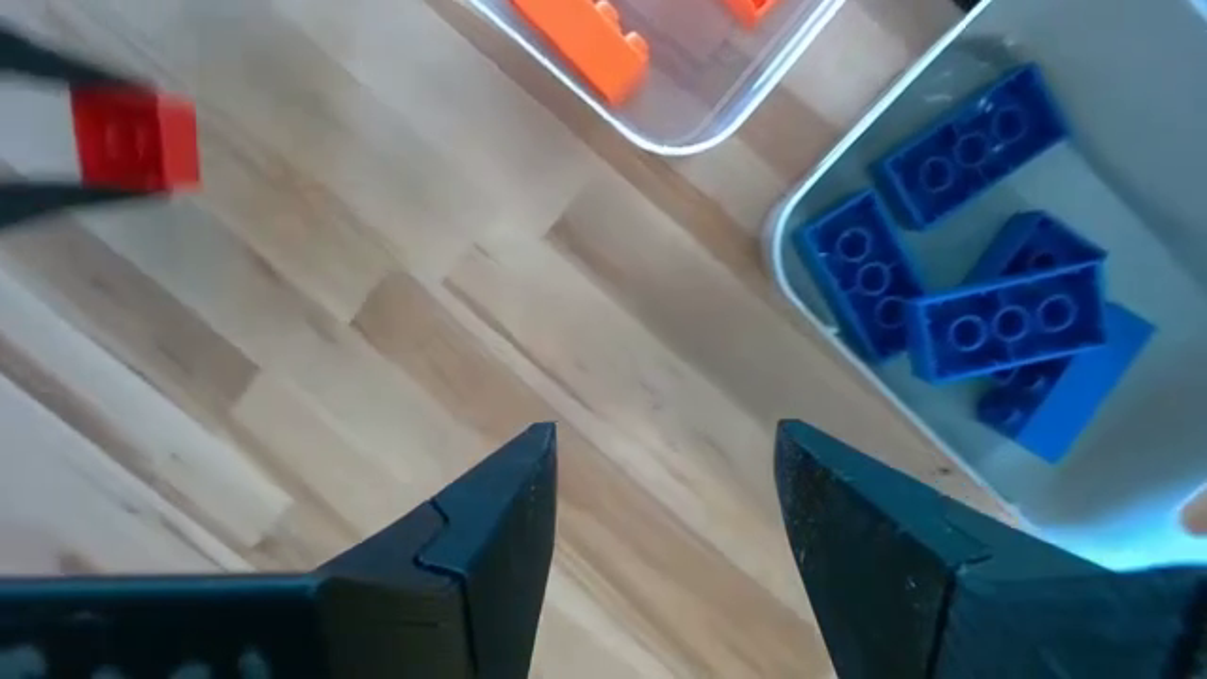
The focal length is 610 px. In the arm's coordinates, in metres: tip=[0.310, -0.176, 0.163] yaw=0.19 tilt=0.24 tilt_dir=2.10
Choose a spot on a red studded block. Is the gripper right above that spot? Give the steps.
Red studded block: at (136, 123)
Where the gripper would land: (670, 333)
Offset right in the image: about -0.197 m
Offset up in the image: about 0.082 m
Image right, in the arm's axes = (cos(yaw), sin(yaw)) = (cos(0.19), sin(0.19)) = (0.982, 0.189)
Image up, in the arm's axes = (-sin(yaw), cos(yaw)) = (-0.189, 0.982)
Move = offset right * image right + offset up * image up = -0.197 * (0.982, 0.189) + 0.082 * (-0.189, 0.982) = (-0.209, 0.043) m
Target = tip + move = (0.310, -0.176) + (-0.209, 0.043) = (0.101, -0.133) m
Distance to move = sqrt((-0.209)^2 + 0.043^2) = 0.213 m
Lined up (within 0.02 m)? 0.213 >= 0.02, so no
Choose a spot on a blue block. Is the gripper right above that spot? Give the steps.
Blue block: at (1008, 125)
Where the gripper would land: (670, 333)
Offset right in the image: about 0.133 m
Offset up in the image: about 0.087 m
Image right, in the arm's axes = (cos(yaw), sin(yaw)) = (cos(0.19), sin(0.19)) = (0.982, 0.189)
Image up, in the arm's axes = (-sin(yaw), cos(yaw)) = (-0.189, 0.982)
Move = offset right * image right + offset up * image up = 0.133 * (0.982, 0.189) + 0.087 * (-0.189, 0.982) = (0.114, 0.111) m
Target = tip + move = (0.310, -0.176) + (0.114, 0.111) = (0.424, -0.065) m
Distance to move = sqrt(0.114^2 + 0.111^2) = 0.159 m
Lined up (within 0.02 m)? 0.159 >= 0.02, so no
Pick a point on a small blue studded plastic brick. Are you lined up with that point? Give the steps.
Small blue studded plastic brick: at (1004, 323)
Where the gripper would land: (670, 333)
Offset right in the image: about 0.126 m
Offset up in the image: about 0.010 m
Image right, in the arm's axes = (cos(yaw), sin(yaw)) = (cos(0.19), sin(0.19)) = (0.982, 0.189)
Image up, in the arm's axes = (-sin(yaw), cos(yaw)) = (-0.189, 0.982)
Move = offset right * image right + offset up * image up = 0.126 * (0.982, 0.189) + 0.010 * (-0.189, 0.982) = (0.122, 0.034) m
Target = tip + move = (0.310, -0.176) + (0.122, 0.034) = (0.432, -0.142) m
Distance to move = sqrt(0.122^2 + 0.034^2) = 0.127 m
Lined up (within 0.02 m)? 0.127 >= 0.02, so no
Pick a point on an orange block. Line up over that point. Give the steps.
Orange block: at (606, 53)
Where the gripper would land: (670, 333)
Offset right in the image: about -0.026 m
Offset up in the image: about 0.109 m
Image right, in the arm's axes = (cos(yaw), sin(yaw)) = (cos(0.19), sin(0.19)) = (0.982, 0.189)
Image up, in the arm's axes = (-sin(yaw), cos(yaw)) = (-0.189, 0.982)
Move = offset right * image right + offset up * image up = -0.026 * (0.982, 0.189) + 0.109 * (-0.189, 0.982) = (-0.046, 0.102) m
Target = tip + move = (0.310, -0.176) + (-0.046, 0.102) = (0.264, -0.074) m
Distance to move = sqrt((-0.046)^2 + 0.102^2) = 0.112 m
Lined up to begin with (within 0.02 m)? 0.112 >= 0.02, so no
